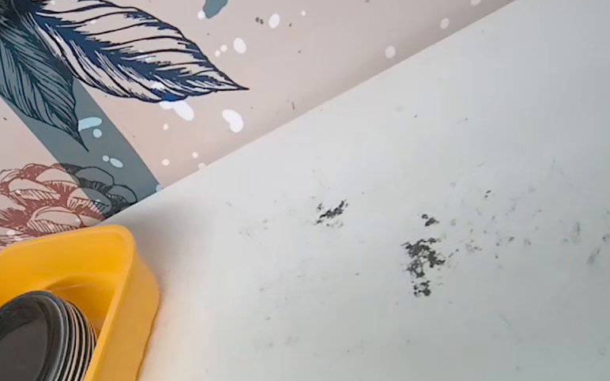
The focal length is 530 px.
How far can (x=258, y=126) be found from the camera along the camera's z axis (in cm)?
60.2

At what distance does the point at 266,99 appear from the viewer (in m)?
0.585

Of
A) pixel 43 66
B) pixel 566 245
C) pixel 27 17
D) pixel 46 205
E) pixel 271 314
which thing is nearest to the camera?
pixel 566 245

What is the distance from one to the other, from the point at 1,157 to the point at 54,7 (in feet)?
0.610

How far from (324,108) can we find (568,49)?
19.6cm

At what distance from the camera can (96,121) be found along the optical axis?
0.562 m

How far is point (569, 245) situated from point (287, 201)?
0.709ft

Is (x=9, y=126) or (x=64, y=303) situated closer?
(x=64, y=303)

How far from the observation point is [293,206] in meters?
0.500

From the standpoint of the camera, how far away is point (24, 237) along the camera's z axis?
2.080 ft

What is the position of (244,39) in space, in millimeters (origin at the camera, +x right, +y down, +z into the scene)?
(-63, -137, 545)

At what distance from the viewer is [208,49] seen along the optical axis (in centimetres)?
54.4

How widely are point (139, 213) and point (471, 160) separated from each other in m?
0.341

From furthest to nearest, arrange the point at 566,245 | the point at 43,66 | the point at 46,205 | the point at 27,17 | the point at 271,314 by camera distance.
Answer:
the point at 46,205, the point at 43,66, the point at 27,17, the point at 271,314, the point at 566,245

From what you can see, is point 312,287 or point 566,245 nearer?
point 566,245

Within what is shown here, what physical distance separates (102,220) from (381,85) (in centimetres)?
35.0

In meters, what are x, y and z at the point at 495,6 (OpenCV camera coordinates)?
(0.162, -0.154, 0.577)

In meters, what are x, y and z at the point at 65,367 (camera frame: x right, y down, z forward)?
(-0.201, 0.141, 0.410)

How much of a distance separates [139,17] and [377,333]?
1.134 feet

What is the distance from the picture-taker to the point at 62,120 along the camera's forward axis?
55.4 centimetres

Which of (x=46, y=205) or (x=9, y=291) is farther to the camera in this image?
(x=46, y=205)

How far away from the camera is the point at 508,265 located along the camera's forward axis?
0.391m

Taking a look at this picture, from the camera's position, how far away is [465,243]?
1.359 ft
